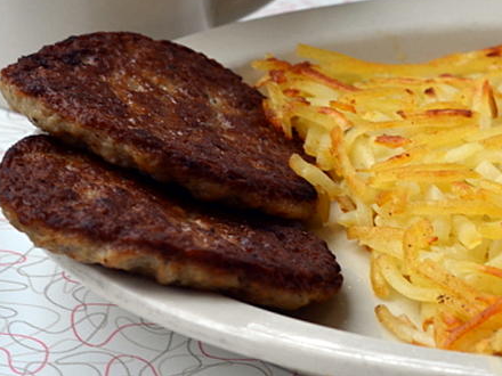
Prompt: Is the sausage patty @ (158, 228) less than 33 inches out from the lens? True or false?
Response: true

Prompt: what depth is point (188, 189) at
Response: ~20.0 inches

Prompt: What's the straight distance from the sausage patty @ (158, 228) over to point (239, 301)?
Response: ~1.1 inches

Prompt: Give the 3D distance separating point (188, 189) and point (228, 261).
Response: ~1.4 inches

